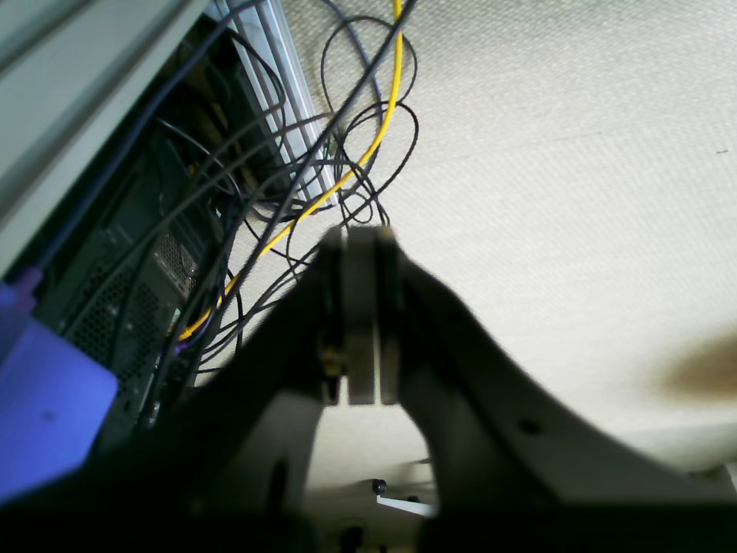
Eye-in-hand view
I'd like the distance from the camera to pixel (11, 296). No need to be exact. I'd say 6 in.
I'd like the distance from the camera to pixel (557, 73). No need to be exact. I'd say 22 in.
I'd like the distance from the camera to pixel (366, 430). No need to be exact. I'd say 49 in.
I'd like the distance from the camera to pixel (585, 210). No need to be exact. I'd say 28 in.
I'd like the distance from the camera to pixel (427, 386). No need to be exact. I'd say 3 in.
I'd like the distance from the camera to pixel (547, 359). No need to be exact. I'd say 41 in.
